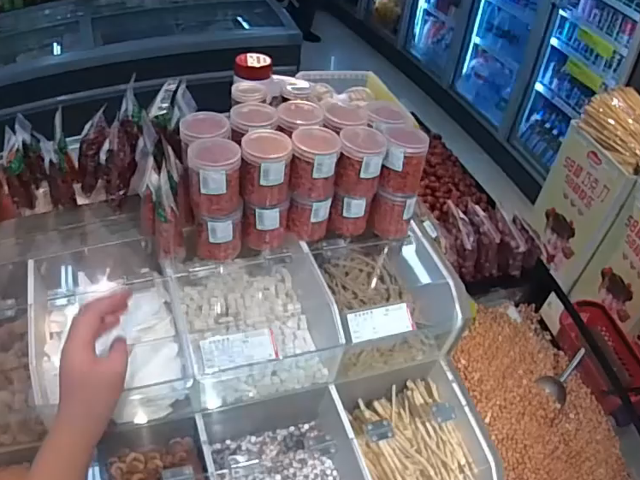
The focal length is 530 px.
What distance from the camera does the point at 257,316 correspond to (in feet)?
2.617

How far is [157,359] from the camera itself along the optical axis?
65.6 cm

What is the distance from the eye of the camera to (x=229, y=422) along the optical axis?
0.766m

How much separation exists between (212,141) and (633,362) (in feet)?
6.414

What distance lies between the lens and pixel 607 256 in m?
2.260

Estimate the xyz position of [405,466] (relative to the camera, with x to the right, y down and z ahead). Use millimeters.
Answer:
(139, 329, 727)

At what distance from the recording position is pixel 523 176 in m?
2.950

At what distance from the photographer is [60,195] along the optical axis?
0.714 meters

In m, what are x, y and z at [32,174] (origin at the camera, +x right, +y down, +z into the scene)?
(-0.442, -0.120, 0.739)

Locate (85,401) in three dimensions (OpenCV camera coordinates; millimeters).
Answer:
(-220, 150, 444)

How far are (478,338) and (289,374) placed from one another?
631mm

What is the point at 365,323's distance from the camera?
695mm

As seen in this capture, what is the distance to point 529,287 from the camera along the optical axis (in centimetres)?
137.1

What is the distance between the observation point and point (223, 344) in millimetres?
630
